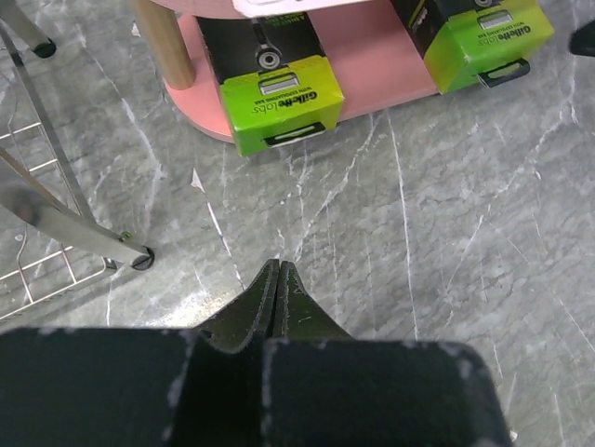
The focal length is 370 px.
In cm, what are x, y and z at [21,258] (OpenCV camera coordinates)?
(-26.2, 3.1, 34.4)

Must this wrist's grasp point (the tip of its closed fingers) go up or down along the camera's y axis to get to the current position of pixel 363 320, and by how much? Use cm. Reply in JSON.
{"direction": "down", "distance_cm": 7.3}

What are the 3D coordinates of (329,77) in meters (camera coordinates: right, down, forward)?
(0.029, -0.128, 0.313)

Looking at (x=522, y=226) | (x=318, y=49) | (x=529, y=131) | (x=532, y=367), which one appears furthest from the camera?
(x=529, y=131)

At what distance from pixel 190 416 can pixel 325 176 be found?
353 millimetres

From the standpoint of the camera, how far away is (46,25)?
15.89 inches

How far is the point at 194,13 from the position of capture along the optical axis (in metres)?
0.205

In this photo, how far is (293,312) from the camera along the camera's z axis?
9.0cm

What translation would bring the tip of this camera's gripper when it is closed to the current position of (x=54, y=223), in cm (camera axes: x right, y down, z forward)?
(-13.9, -1.9, 6.7)

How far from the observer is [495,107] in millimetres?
410

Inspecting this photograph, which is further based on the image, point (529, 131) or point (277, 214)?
point (529, 131)

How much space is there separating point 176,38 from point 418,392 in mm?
340

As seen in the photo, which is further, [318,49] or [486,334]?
[486,334]

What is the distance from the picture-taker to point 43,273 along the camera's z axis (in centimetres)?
34.1

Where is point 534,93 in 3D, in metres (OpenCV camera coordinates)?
(0.276, -0.153, 0.418)

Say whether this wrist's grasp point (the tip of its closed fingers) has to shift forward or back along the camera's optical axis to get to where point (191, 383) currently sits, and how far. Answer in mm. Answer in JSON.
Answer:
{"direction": "back", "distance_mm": 113}

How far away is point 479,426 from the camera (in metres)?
0.029

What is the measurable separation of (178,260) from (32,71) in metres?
0.268

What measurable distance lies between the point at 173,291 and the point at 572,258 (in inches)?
15.93

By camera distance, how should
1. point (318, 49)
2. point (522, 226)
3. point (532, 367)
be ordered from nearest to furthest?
point (318, 49) → point (532, 367) → point (522, 226)

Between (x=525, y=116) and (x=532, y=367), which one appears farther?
(x=525, y=116)

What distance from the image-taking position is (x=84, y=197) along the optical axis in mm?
327

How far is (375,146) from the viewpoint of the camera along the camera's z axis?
39.1cm

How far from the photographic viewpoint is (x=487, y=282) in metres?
0.362

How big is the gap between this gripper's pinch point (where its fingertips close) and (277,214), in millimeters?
220

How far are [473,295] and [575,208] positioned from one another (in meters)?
0.154

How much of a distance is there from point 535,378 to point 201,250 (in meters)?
0.343
